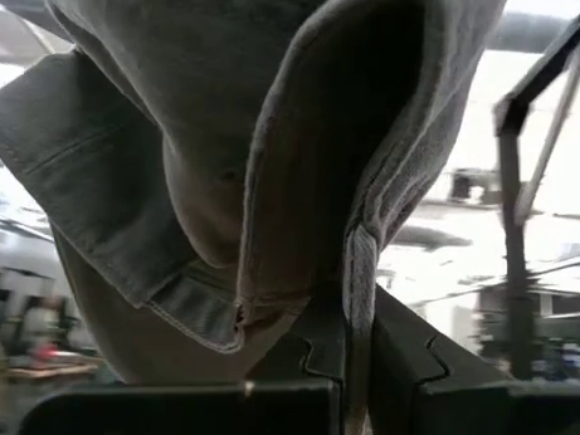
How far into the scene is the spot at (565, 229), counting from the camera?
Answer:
417.4 centimetres
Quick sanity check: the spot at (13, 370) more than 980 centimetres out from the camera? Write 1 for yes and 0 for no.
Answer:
0
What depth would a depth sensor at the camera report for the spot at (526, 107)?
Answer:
74.0 centimetres
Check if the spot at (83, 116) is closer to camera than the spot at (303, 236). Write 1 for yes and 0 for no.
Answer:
0
